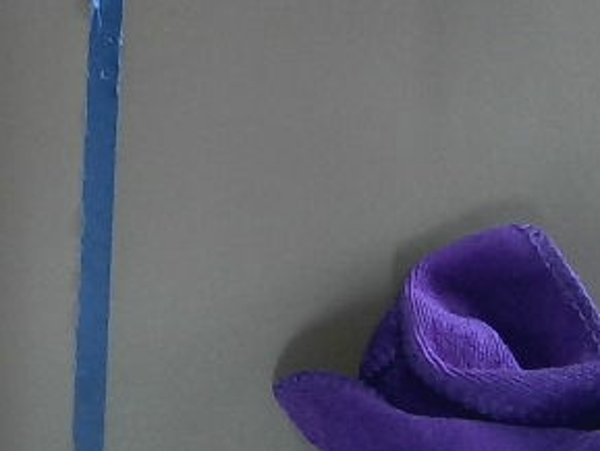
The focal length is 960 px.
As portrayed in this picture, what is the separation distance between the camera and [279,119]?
29.6 cm

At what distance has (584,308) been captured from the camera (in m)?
0.30

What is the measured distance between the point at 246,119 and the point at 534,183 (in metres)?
0.09

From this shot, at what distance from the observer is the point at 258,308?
12.11 inches

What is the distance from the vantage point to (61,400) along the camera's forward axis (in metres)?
0.30

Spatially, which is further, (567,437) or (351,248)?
(351,248)

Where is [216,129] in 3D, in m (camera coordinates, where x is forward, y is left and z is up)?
(0.294, 0.026, 0.029)

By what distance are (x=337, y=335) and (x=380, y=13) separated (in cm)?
10.3

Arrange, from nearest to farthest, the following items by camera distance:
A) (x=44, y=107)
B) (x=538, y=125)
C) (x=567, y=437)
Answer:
(x=567, y=437)
(x=44, y=107)
(x=538, y=125)

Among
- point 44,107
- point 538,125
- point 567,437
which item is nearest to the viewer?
point 567,437

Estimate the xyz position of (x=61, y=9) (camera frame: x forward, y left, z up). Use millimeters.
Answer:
(281, 72, 65)

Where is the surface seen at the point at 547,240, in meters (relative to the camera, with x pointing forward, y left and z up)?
(0.298, -0.074, -0.004)

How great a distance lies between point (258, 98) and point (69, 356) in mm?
100

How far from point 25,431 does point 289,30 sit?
15.1 cm

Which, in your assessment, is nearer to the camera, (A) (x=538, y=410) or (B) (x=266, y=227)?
(A) (x=538, y=410)

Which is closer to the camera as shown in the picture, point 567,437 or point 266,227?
point 567,437

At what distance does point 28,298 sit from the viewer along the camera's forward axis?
11.72 inches

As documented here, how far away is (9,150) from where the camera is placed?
11.33 inches

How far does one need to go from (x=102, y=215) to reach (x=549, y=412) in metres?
0.14

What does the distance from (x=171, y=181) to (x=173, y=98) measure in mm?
26

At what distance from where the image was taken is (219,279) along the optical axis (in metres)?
0.30

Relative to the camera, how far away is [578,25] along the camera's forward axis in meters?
0.30

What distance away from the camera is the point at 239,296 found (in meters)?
0.31
